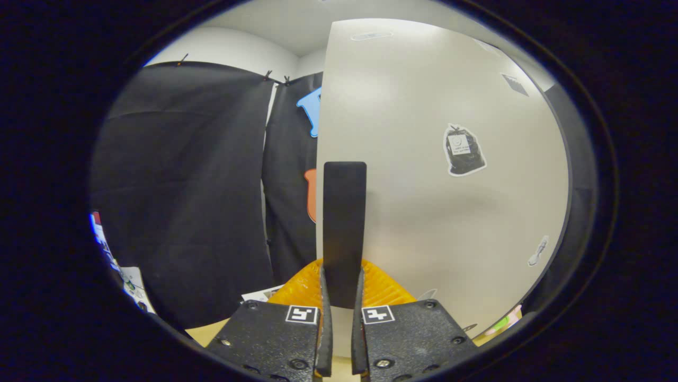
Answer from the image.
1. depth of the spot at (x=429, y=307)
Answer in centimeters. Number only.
5.5
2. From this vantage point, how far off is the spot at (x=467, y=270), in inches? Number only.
4.7
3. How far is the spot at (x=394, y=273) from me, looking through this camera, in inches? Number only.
5.5
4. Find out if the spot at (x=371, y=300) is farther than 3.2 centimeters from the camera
Yes
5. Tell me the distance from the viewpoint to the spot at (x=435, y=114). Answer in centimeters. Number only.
11.7
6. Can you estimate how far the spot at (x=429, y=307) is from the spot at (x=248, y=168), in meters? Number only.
0.936
